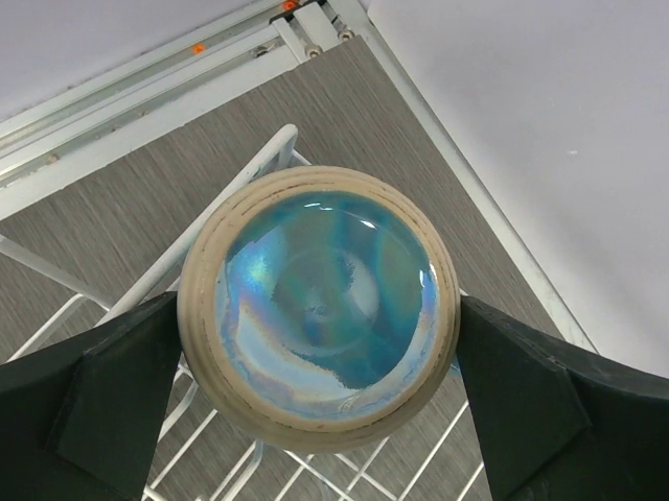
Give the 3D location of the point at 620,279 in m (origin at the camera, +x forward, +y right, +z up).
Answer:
(0.279, 0.176, -0.018)

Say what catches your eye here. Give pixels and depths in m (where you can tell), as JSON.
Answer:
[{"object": "teal mug", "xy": [320, 302], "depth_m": 0.127}, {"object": "rack wires", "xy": [186, 241]}]

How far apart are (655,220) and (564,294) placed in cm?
10.3

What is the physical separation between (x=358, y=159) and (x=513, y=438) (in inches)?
9.03

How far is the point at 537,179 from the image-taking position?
0.290 m

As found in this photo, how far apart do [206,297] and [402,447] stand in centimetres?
21.2

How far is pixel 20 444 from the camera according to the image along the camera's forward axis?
0.069 metres

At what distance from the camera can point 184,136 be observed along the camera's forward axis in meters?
0.285

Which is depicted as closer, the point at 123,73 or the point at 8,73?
the point at 8,73

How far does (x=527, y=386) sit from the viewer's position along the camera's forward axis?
0.317 feet

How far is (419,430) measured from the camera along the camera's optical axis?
11.22 inches

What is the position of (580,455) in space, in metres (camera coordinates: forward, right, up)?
(0.077, 0.042, -0.035)

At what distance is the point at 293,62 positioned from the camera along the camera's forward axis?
12.77 inches

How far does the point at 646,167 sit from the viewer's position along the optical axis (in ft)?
0.740

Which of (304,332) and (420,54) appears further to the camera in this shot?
(420,54)

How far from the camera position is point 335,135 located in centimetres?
30.5

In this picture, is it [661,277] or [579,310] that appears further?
[579,310]

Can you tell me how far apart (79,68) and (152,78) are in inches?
1.83
